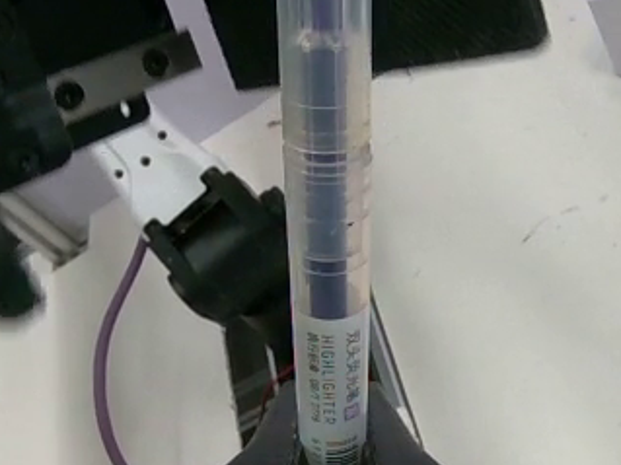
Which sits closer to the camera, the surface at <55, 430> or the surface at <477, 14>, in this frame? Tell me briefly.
Should be the surface at <477, 14>.
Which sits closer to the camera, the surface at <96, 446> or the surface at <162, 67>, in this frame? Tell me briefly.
Should be the surface at <162, 67>.
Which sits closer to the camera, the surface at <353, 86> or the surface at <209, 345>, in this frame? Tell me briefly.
Should be the surface at <353, 86>.
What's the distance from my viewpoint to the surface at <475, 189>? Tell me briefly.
Estimated at 0.564 m.
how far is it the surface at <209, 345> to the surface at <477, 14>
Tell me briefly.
Roughly 0.501 m.
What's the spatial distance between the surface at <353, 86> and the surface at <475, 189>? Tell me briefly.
Somewhere around 0.501 m.
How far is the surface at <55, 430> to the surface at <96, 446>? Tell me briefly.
About 0.062 m apart.
